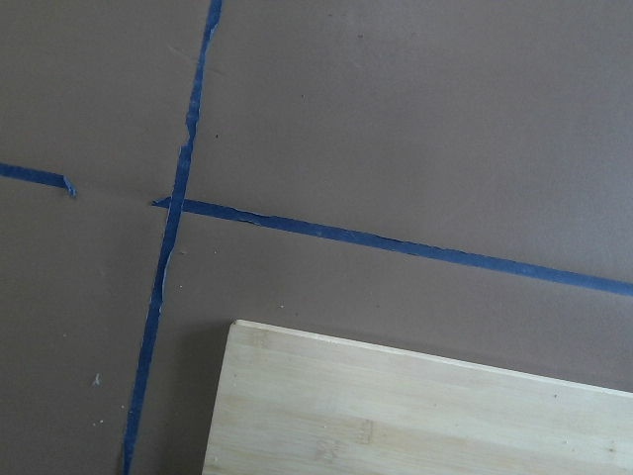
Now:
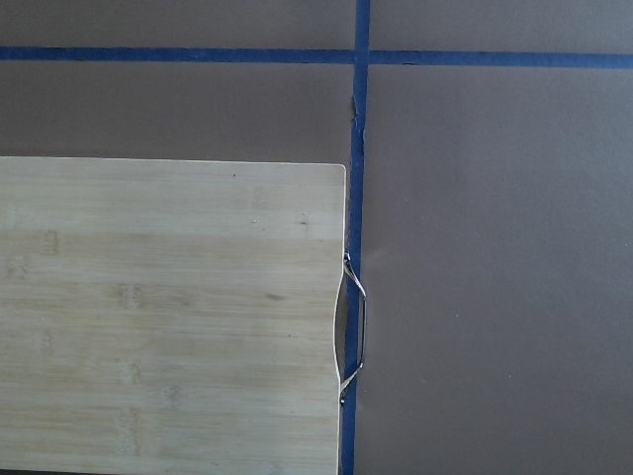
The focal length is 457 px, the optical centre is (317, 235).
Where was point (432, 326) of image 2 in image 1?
out of view
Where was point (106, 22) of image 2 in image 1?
[445, 224]
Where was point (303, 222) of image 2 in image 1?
[611, 449]
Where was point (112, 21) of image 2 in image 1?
[451, 225]
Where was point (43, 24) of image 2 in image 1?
[384, 215]
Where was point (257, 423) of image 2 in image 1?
out of view
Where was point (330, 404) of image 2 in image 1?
out of view
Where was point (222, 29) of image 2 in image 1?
[553, 250]
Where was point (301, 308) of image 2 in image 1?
out of view
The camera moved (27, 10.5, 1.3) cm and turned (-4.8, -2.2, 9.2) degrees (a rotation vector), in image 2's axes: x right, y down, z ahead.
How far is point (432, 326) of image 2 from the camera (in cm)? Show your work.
Same point in image 1: out of view, so can't triangulate
Depth by eye ≈ 35.0 cm
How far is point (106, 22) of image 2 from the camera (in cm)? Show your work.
Same point in image 1: (445, 224)
Lens distortion: small
With the camera's turn undone = (445, 224) rotated by (4.8, 2.2, -9.2) degrees = (459, 163)
Shift in x = 459 - 106 = 353 px
Pixels from centre = 459 - 317 = 142 px
Depth = (focal length * move right - pixels from centre * move ahead) / shift = (457 * 27 - 142 * 1.3) / 353 = (12339 - 184.6) / 353 = 12154.4 / 353 = 34.4 cm
